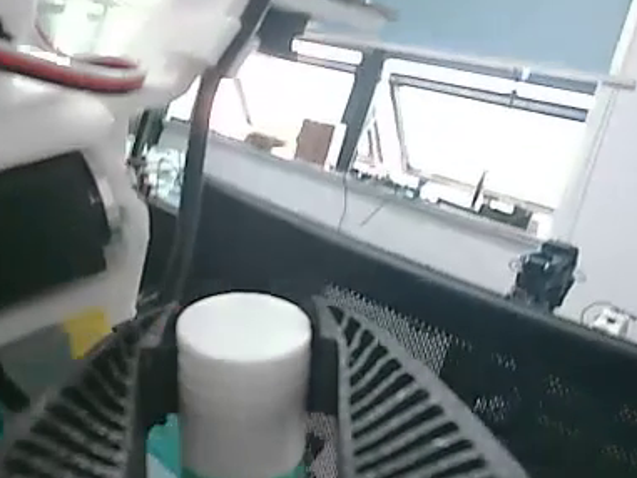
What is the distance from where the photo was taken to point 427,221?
1759 mm

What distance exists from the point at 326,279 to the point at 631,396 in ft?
0.656

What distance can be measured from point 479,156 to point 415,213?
19.9 centimetres

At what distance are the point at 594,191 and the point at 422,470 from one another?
1.538m

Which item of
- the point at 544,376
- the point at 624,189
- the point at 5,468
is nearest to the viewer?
the point at 5,468

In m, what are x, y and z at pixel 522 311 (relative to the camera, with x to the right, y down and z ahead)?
(0.122, 0.043, 0.462)

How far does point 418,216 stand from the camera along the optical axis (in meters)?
1.774

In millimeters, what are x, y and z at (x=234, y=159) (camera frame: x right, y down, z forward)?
(-234, -222, 2101)

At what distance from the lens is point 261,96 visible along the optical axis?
2.035 m

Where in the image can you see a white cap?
[244, 467]

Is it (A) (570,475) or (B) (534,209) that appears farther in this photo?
(B) (534,209)

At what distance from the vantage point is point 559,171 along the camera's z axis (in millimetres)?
1588

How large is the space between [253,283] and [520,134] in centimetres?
119.6

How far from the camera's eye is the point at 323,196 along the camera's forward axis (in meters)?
1.928

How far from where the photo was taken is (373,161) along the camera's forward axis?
6.026 feet

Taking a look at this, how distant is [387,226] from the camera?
182.1 cm

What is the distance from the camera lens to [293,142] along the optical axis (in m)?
1.966

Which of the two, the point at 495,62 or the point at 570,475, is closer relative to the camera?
the point at 570,475
